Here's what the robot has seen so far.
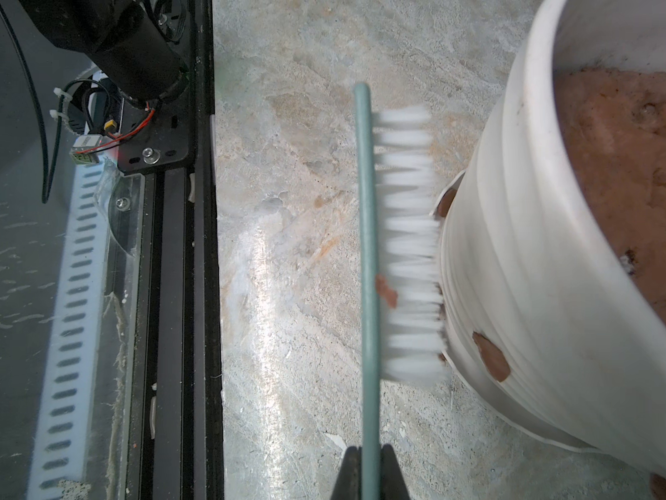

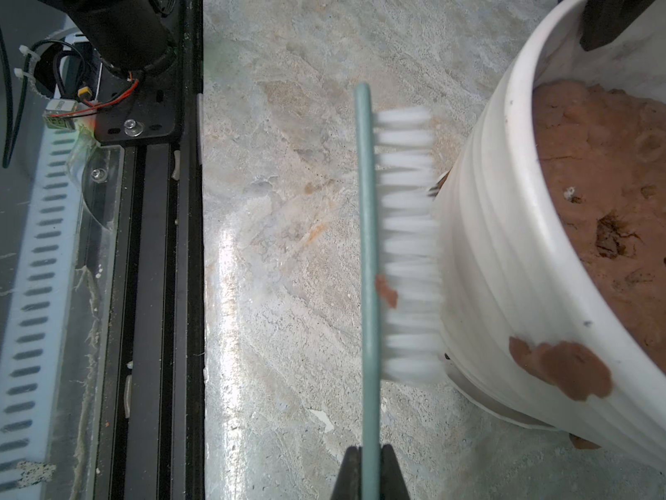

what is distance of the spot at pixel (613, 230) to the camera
around 102 mm
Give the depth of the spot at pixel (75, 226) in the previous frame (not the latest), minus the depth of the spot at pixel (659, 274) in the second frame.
187 mm
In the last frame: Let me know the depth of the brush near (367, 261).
around 82 mm
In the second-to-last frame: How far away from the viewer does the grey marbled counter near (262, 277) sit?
around 242 mm
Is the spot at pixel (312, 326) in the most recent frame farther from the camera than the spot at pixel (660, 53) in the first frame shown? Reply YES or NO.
YES
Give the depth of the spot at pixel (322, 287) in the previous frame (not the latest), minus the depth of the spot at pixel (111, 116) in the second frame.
-40 mm
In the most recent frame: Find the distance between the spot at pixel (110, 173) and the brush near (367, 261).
around 282 mm
